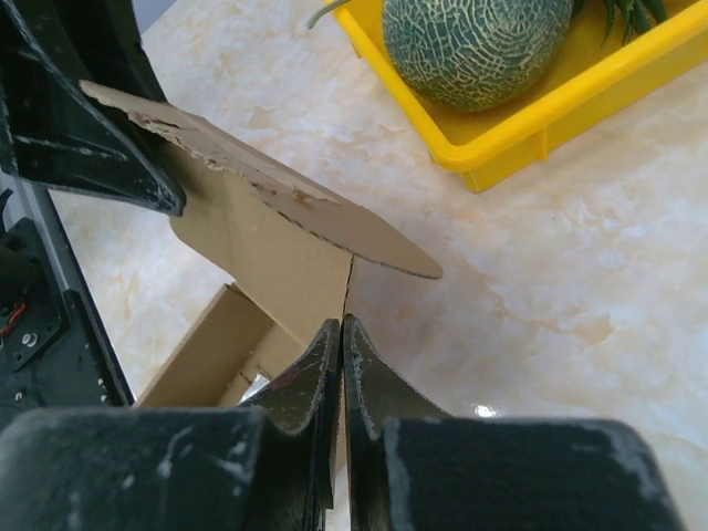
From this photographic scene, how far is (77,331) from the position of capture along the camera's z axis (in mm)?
408

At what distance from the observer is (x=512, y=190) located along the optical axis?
0.30 metres

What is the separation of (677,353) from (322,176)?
10.75 inches

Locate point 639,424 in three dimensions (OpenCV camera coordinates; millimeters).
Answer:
(146, 79, 219)

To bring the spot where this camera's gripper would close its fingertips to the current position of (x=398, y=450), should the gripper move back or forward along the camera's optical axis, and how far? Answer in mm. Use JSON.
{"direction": "back", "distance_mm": 116}

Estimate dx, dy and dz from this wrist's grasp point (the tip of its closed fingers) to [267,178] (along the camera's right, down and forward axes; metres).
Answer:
(-0.030, -0.055, 0.017)

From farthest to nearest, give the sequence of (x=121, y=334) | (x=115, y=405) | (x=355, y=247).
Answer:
(x=121, y=334) → (x=115, y=405) → (x=355, y=247)

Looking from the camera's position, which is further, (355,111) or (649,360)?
(355,111)

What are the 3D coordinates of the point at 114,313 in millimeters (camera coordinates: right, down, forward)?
(-223, 41, 402)

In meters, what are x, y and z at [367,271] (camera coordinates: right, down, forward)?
(0.010, 0.002, 0.316)

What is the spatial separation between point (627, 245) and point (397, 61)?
184 millimetres

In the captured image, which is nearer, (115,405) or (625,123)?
(625,123)

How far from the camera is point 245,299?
284 mm

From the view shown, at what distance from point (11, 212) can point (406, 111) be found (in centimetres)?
53.7

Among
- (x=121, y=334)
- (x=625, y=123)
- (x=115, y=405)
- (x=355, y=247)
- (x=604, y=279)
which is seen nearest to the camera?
(x=355, y=247)

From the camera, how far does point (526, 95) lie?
0.31 meters

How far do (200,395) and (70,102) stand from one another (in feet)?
0.63

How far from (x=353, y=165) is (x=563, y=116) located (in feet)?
0.53

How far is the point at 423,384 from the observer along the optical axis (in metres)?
0.27

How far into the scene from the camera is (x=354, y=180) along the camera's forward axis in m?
0.35

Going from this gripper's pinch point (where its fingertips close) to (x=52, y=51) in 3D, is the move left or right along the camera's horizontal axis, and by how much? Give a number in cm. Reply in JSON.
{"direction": "left", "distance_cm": 12.3}

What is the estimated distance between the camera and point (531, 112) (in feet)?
0.79

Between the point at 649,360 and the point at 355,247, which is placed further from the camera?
the point at 649,360

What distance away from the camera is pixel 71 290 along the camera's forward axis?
1.434ft

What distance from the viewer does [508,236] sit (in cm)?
28.5

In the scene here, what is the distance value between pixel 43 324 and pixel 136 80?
0.31 m

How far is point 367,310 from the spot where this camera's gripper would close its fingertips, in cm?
15.5
